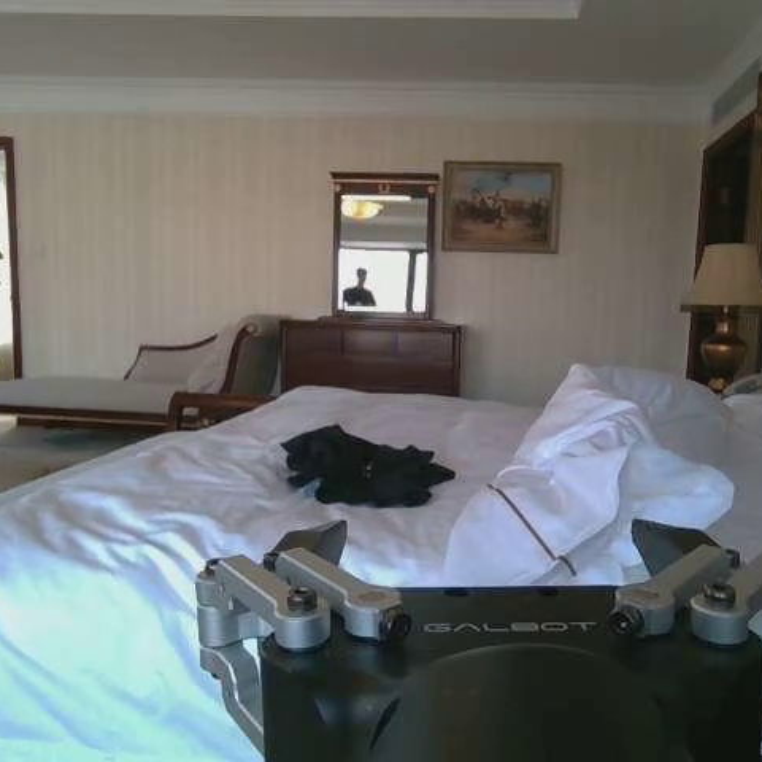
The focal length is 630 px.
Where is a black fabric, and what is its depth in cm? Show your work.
Position in the image: (361, 472)
Endpoints: (288, 460), (454, 474)
Size in pixels = √((454 - 288)² + (474 - 460)²) = 167 px
Real size ≈ 31.7 cm
Distance = focal length · real size / size in pixels = 630 · 31.7 / 167 = 119.6 cm
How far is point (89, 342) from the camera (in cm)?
444.2
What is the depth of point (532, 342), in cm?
431.4
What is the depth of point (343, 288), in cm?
429.9
